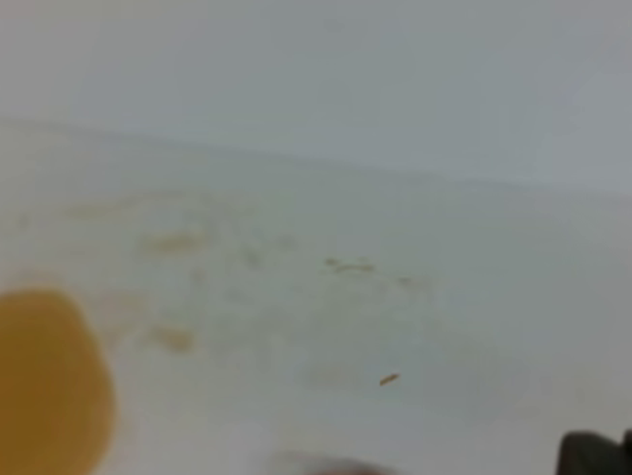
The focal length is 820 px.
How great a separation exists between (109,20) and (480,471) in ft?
1.29

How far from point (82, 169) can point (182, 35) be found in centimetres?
13.0

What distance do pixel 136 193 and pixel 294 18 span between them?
0.17 meters

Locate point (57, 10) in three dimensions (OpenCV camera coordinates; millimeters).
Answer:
(-182, -159, 581)

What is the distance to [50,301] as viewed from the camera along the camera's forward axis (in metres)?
0.54

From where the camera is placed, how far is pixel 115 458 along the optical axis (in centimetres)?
46.1

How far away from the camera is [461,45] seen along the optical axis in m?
0.58

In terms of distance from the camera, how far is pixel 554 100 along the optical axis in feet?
1.96

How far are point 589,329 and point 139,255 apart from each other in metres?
0.33

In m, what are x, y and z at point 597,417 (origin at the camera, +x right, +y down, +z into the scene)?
(0.186, 0.119, 0.549)

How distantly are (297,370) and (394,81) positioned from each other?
0.748 feet

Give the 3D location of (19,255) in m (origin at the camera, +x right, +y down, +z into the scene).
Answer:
(-0.203, 0.012, 0.554)

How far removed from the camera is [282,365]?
0.52 meters

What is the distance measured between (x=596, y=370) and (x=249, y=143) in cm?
30.9

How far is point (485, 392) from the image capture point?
1.810ft

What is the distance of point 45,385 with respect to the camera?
0.49 meters

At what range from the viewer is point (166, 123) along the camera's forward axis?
0.65 m

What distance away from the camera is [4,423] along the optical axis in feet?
1.54
